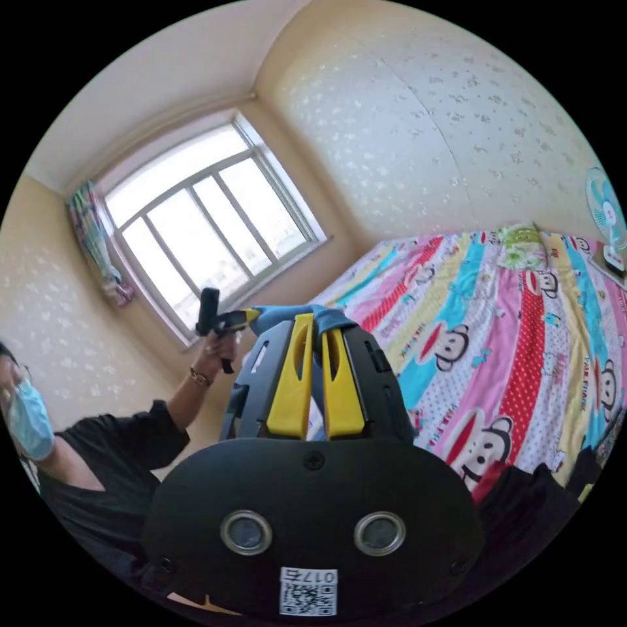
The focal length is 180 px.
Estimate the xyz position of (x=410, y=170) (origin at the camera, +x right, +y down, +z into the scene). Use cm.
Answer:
(83.5, -125.6, 107.7)

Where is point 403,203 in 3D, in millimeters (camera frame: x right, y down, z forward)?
(859, -1085, 1360)

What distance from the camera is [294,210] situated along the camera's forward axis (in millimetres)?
2063

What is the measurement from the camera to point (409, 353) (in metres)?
0.685

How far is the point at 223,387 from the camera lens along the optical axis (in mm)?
1877

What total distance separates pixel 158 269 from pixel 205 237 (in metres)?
0.619

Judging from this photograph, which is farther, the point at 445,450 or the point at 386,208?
the point at 386,208

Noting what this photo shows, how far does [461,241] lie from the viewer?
3.295ft

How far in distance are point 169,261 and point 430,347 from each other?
2.284 m

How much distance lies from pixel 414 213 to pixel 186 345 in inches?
98.94

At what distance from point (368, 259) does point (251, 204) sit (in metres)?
1.505

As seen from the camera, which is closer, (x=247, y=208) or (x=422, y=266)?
(x=422, y=266)

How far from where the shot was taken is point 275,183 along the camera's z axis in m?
1.903

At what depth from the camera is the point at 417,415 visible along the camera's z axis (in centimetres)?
48.6

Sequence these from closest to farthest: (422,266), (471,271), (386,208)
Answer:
(471,271) → (422,266) → (386,208)

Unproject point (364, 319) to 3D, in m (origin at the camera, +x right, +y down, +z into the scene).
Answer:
(0.314, -0.009, 1.024)

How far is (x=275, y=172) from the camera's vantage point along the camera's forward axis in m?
1.825

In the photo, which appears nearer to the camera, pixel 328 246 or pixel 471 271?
pixel 471 271

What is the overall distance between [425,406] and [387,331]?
42.7 cm

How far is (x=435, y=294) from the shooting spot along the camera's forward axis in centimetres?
82.7

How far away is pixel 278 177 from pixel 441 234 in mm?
1946

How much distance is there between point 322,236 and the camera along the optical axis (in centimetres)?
210.8

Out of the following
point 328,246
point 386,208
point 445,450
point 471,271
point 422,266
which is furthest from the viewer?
point 328,246
